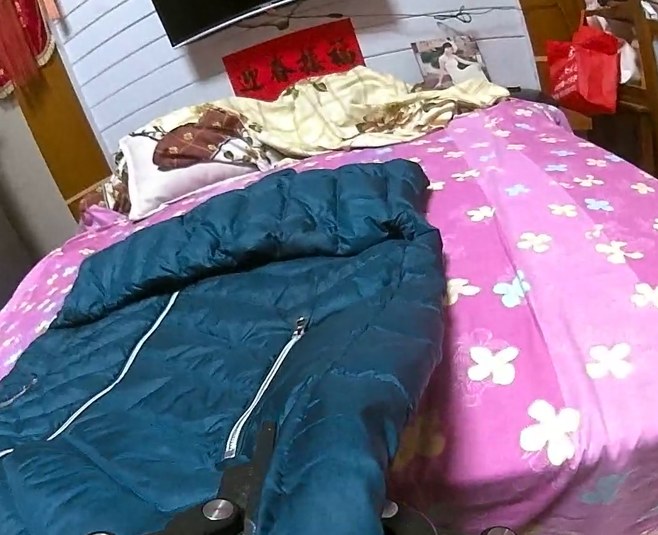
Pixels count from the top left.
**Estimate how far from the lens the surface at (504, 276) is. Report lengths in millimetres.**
Looks like 322 millimetres.

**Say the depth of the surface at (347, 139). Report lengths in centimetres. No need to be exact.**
About 111 centimetres.

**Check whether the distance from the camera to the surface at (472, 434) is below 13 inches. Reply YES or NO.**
YES

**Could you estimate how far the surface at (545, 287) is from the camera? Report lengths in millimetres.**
It's about 291 millimetres away.

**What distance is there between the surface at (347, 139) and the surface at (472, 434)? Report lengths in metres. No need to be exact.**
My estimate is 1.03 metres.

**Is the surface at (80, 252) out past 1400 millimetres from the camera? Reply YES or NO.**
NO

